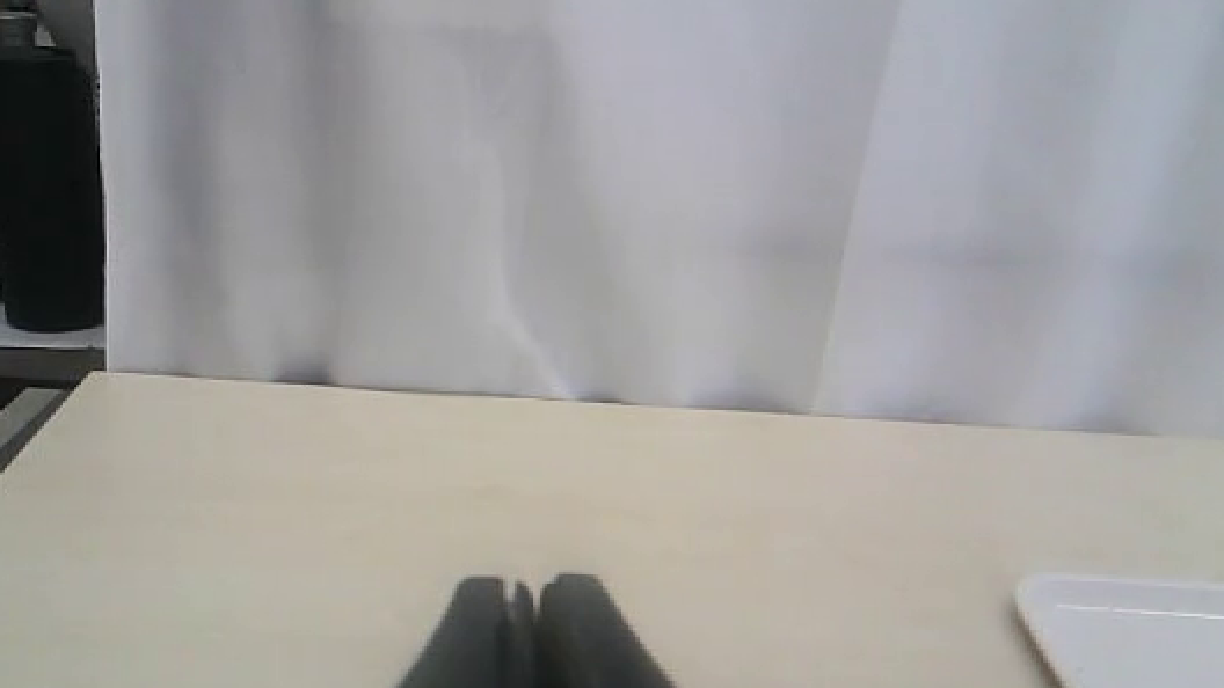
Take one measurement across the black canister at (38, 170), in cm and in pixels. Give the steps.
Actual size ≈ 20.0 cm
Edges: (28, 47), (51, 329)
Size in pixels = √((51 − 28)² + (329 − 47)²) = 283 px
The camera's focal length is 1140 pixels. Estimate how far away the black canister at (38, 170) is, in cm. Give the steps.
Depth = focal length × actual size ÷ size in pixels = 1140 × 20.0 ÷ 283 = 80.6 cm
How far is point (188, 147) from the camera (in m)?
0.624
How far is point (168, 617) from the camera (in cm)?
47.2
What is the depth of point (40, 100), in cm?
79.1
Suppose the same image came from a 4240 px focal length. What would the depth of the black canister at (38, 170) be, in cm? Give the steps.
Depth = focal length × actual size ÷ size in pixels = 4240 × 20.0 ÷ 283 = 299.6 cm
